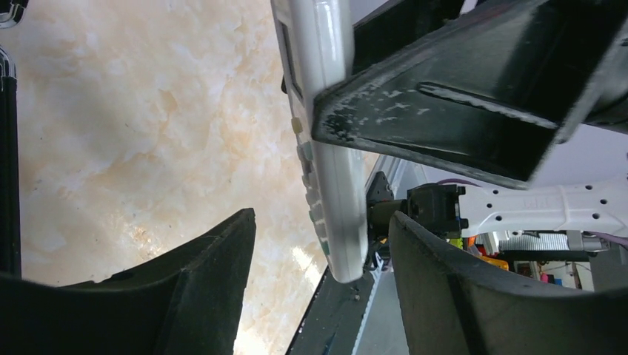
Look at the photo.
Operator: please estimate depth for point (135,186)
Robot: Approximately 24.1 centimeters.
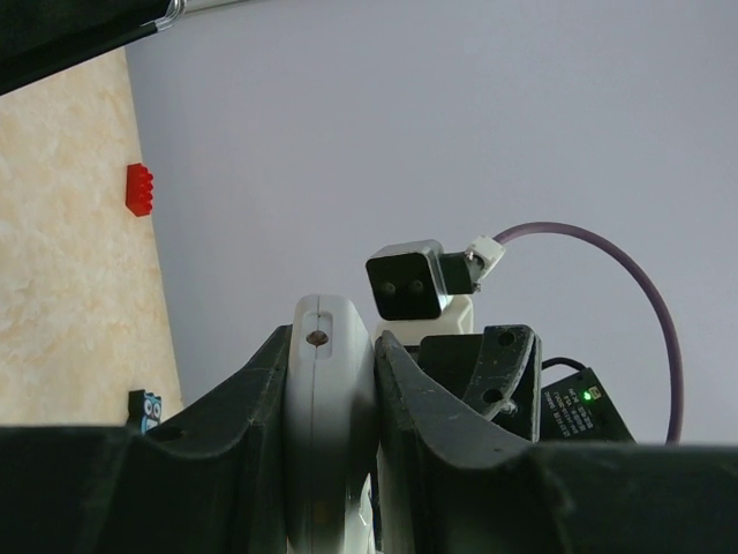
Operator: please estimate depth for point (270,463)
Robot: Approximately 8.4 centimeters.
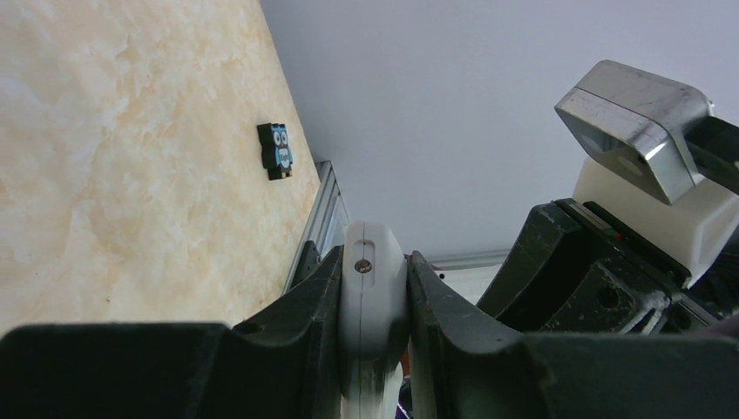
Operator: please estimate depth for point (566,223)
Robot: Approximately 15.5 centimeters.
